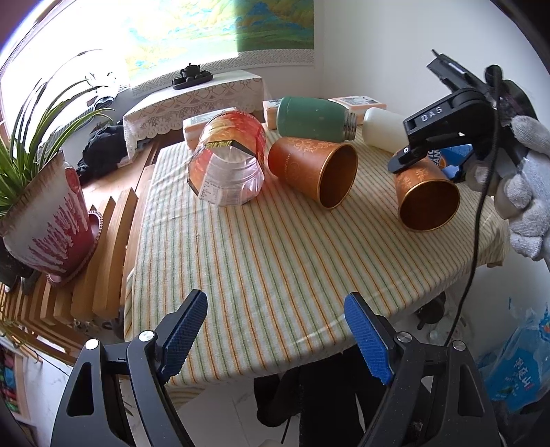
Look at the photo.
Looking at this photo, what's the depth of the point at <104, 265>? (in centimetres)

21 centimetres

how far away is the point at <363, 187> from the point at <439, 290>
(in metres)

0.16 metres

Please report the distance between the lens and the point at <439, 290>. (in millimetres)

168 millimetres

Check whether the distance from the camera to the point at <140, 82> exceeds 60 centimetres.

yes

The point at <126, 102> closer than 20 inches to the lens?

no

